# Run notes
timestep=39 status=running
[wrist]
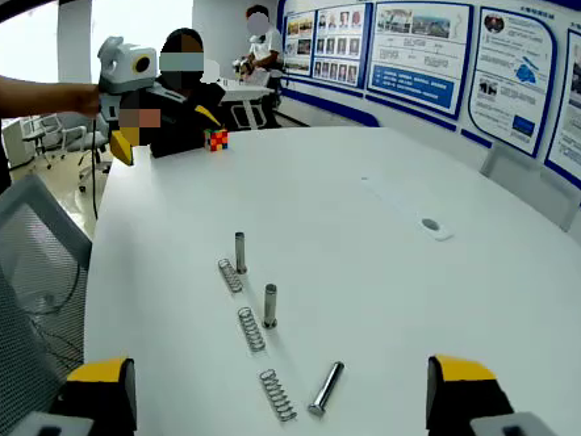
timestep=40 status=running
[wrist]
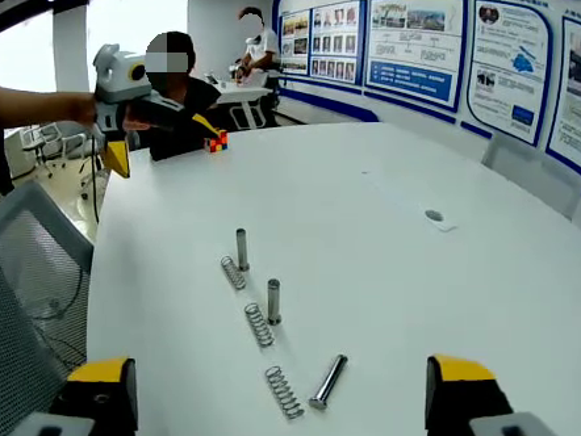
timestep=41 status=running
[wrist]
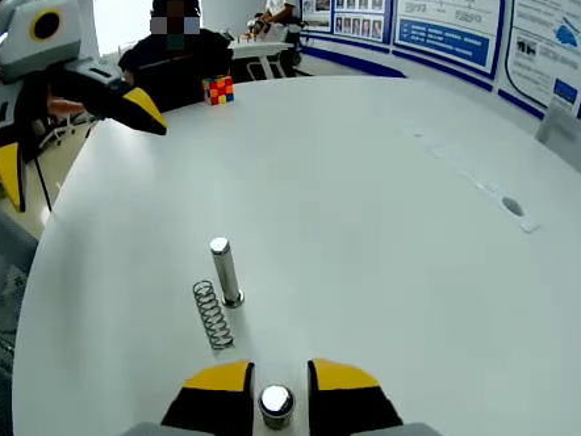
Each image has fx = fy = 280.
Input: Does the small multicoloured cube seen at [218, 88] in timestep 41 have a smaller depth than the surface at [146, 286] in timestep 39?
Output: no
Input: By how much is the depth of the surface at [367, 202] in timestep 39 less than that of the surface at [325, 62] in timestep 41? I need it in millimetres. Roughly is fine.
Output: 2940 millimeters
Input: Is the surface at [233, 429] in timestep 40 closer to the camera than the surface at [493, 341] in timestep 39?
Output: yes
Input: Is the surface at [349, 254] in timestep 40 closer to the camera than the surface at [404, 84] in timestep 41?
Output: yes
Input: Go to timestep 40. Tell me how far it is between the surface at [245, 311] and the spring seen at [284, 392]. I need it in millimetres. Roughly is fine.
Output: about 102 millimeters
